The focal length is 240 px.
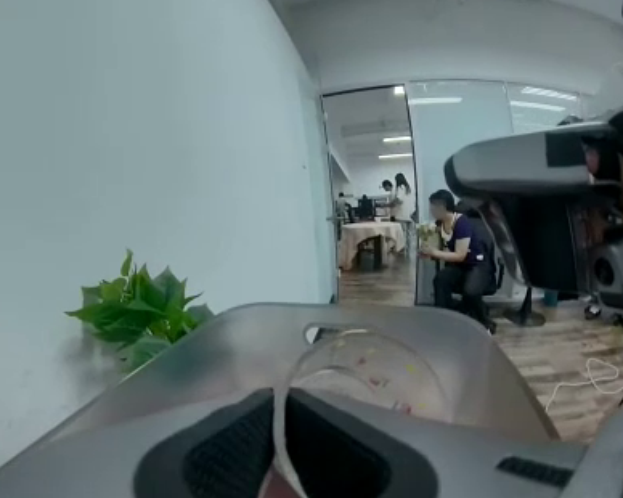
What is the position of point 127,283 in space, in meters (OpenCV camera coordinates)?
(-0.271, 0.047, 0.293)

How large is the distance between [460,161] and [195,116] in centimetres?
66.0

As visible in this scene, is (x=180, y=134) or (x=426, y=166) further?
(x=426, y=166)

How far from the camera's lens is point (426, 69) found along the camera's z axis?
6.720ft

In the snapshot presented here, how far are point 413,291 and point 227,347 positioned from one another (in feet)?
9.81

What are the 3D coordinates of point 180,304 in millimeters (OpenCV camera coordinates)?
(-212, 89, 349)

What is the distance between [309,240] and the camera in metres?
1.71

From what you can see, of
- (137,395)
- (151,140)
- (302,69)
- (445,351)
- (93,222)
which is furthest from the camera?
(302,69)

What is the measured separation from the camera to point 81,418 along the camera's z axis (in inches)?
3.46

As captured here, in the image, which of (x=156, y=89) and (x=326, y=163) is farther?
(x=326, y=163)

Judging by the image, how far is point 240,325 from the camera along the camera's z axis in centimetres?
25.2

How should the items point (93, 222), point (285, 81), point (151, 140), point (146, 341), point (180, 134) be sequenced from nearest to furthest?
point (146, 341), point (93, 222), point (151, 140), point (180, 134), point (285, 81)

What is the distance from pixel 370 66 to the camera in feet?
7.06

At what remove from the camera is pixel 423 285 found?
96.48 inches

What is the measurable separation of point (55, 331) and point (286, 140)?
1356 mm

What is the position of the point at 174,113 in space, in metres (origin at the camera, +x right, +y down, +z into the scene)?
(-0.315, -0.335, 0.485)

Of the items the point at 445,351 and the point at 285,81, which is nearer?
the point at 445,351

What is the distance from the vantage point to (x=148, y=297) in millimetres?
315

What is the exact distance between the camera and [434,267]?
2.38 meters

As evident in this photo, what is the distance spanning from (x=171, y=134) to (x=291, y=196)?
905 mm

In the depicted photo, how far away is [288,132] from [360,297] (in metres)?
2.02

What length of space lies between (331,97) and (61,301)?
2928 mm

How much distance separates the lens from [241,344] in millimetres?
255
